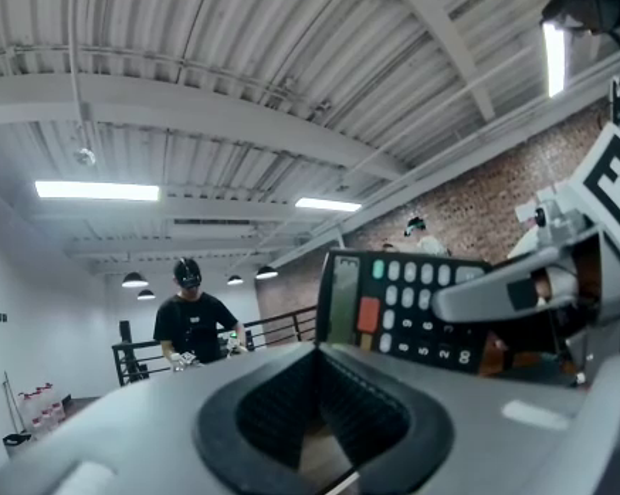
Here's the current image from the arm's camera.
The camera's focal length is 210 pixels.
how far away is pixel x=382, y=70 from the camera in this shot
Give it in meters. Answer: 1.591m.
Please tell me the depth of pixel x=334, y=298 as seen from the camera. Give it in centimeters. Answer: 18.8cm.
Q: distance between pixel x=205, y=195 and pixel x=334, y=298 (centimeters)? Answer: 335.3cm.
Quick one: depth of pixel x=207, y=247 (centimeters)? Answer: 452.2cm.
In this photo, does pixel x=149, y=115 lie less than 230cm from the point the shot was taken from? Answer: Yep.
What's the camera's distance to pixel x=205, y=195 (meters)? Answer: 3.000m.
